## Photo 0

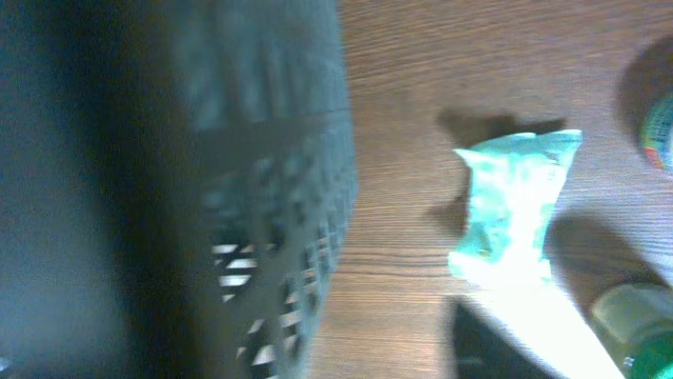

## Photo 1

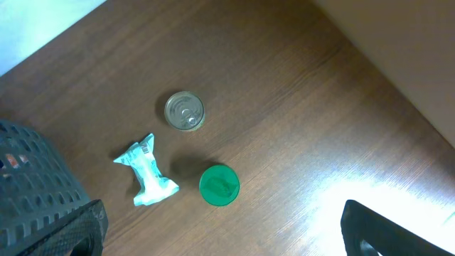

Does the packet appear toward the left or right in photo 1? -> left
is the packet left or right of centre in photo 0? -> right
